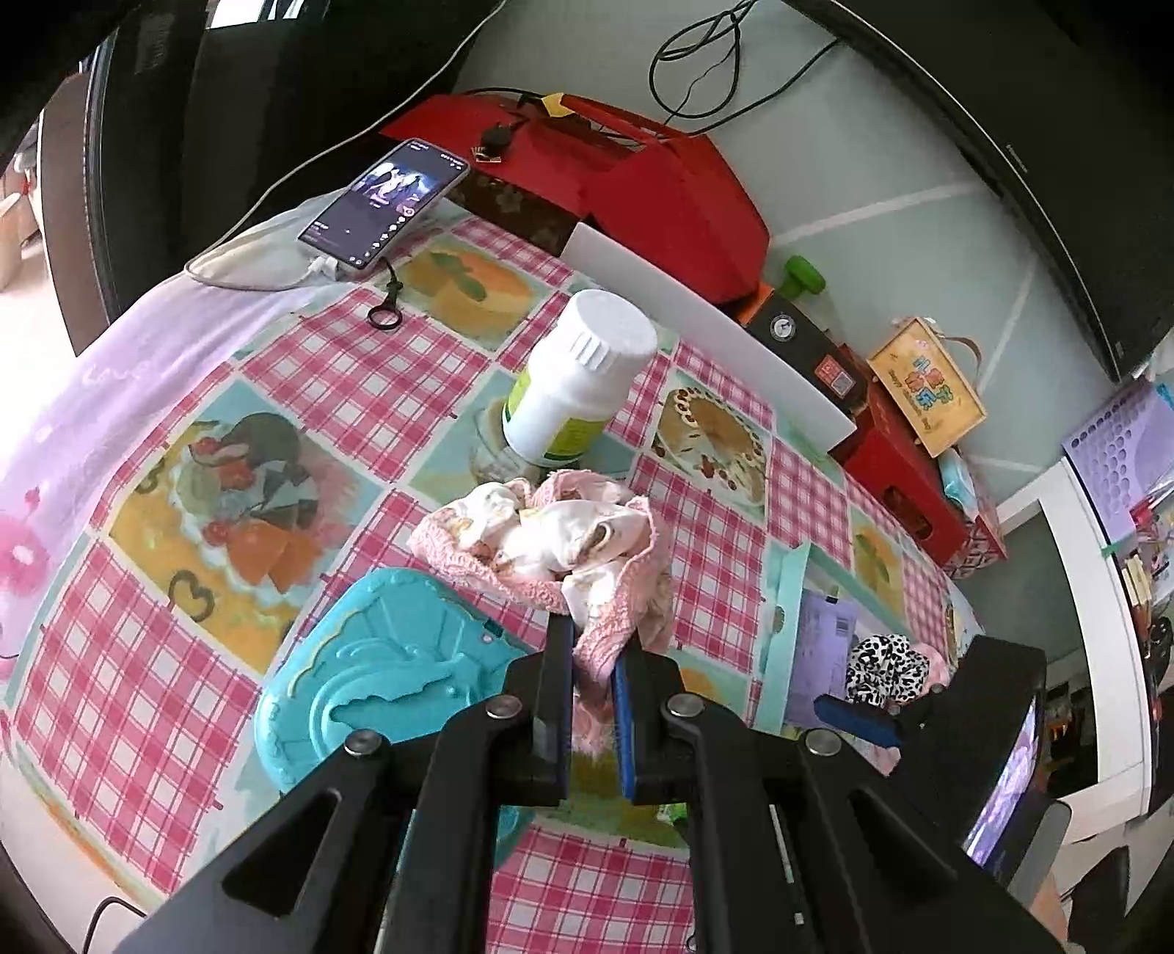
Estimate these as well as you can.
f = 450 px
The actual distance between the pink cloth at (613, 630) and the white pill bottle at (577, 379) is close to 145mm.
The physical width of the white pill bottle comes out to 55mm.
